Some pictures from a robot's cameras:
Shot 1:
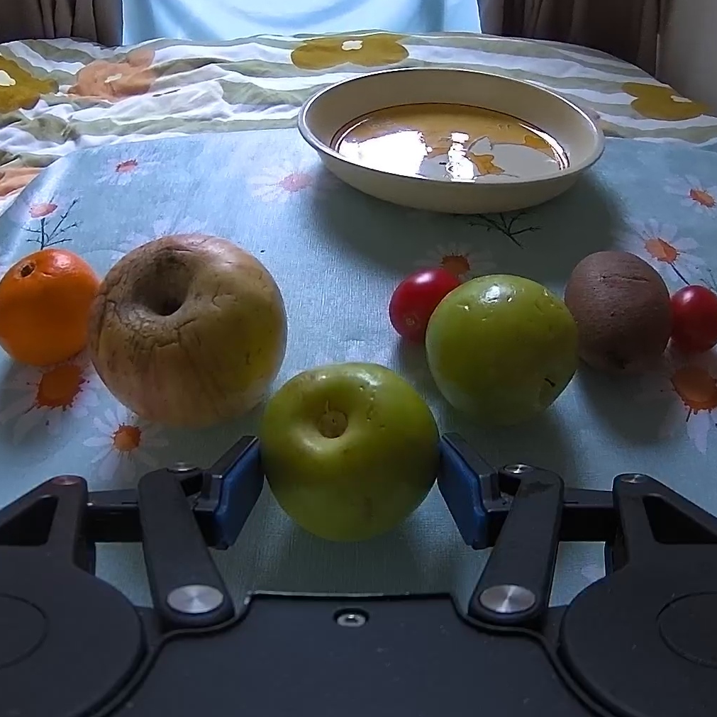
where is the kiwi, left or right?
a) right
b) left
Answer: a
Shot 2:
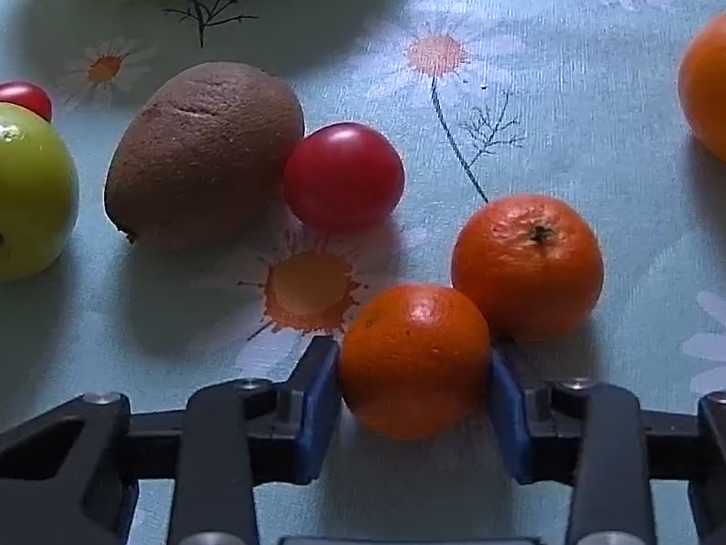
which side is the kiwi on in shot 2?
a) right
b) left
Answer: b
